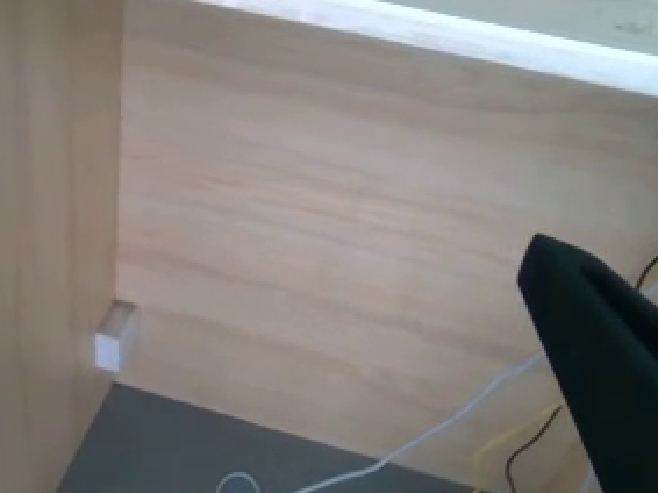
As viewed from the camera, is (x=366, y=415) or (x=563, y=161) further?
(x=366, y=415)

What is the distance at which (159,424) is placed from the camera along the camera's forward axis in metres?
1.290

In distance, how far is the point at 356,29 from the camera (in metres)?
0.403

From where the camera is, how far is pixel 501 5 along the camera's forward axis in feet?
1.373

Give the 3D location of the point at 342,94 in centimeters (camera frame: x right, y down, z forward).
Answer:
(1.4, -18.3, 96.6)

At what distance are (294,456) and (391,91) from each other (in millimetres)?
649

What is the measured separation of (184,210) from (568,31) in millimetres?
758

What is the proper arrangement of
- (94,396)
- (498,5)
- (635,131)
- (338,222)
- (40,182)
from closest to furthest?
(498,5) < (40,182) < (635,131) < (338,222) < (94,396)

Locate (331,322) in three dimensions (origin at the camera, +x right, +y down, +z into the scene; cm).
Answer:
(0.1, 11.3, 118.5)

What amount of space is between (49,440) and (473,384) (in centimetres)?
63.4

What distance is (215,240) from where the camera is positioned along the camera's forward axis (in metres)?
1.119

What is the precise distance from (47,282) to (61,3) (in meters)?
0.333

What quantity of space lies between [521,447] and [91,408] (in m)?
0.683

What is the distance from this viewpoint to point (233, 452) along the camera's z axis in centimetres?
128.6

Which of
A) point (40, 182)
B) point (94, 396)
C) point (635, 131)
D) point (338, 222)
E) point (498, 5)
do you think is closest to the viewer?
point (498, 5)

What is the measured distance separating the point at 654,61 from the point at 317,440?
3.431ft

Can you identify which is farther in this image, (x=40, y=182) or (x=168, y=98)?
(x=168, y=98)

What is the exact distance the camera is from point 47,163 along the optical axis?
0.813 metres

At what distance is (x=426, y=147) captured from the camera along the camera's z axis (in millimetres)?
998

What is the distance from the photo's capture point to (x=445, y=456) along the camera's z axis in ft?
4.294

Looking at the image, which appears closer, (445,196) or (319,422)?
(445,196)

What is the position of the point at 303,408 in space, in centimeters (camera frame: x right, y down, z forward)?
(-4.4, 27.0, 130.5)

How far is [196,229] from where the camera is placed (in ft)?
3.643
